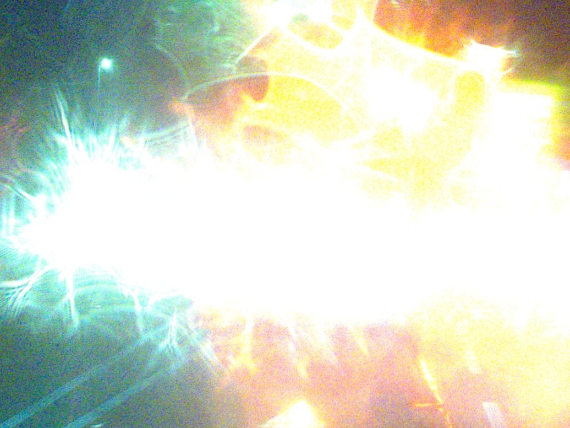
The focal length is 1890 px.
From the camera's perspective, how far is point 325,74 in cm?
4728

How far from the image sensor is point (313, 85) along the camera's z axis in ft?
155

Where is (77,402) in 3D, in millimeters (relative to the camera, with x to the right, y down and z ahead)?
(-1665, 1505, 15188)

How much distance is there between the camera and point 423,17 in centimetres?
7299

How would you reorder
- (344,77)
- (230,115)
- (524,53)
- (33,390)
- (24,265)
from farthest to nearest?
(524,53)
(344,77)
(24,265)
(230,115)
(33,390)

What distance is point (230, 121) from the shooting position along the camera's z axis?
47377 millimetres

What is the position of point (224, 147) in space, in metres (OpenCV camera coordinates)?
(-1.52, -1.64, 47.36)

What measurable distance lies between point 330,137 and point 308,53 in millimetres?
2154

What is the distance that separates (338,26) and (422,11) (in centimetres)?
2624

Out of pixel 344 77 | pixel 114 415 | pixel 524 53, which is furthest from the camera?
pixel 524 53

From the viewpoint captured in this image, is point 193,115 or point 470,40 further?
point 470,40

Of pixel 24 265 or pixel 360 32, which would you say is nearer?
pixel 24 265

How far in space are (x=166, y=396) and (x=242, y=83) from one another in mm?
23624

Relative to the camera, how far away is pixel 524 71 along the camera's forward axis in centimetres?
7292

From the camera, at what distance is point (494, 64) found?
7304 centimetres

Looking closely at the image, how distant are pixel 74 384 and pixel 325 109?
31.3 meters

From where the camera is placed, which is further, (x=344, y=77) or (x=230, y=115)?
(x=344, y=77)

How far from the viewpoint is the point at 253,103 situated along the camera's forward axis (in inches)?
1863

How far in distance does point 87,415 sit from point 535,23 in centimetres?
6037

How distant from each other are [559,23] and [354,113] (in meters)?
27.2

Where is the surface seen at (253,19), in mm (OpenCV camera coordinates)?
(-773, -4809, 47147)

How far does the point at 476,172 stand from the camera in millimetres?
73218

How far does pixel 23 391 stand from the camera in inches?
633
